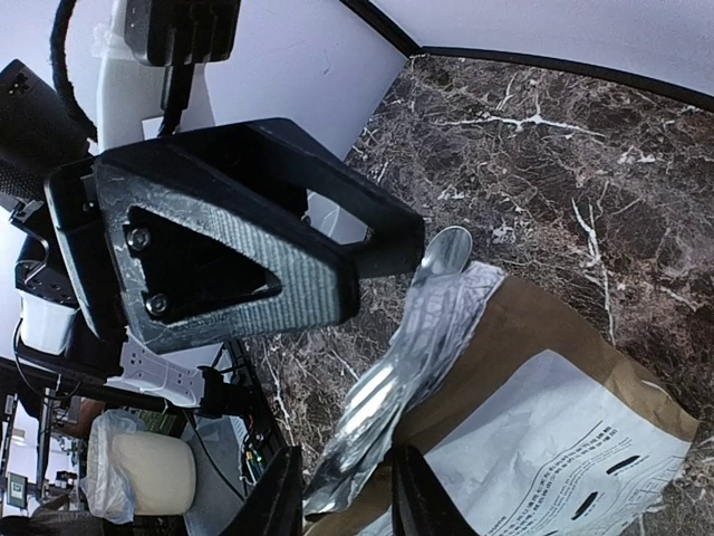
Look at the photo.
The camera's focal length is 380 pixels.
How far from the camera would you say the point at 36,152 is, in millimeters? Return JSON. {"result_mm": 129}
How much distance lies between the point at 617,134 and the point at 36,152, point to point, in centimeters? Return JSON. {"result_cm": 50.0}
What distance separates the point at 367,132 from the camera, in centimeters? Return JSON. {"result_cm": 70.2}
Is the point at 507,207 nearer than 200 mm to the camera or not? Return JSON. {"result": false}
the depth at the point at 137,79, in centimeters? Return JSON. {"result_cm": 11.2}
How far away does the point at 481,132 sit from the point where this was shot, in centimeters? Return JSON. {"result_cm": 49.1}
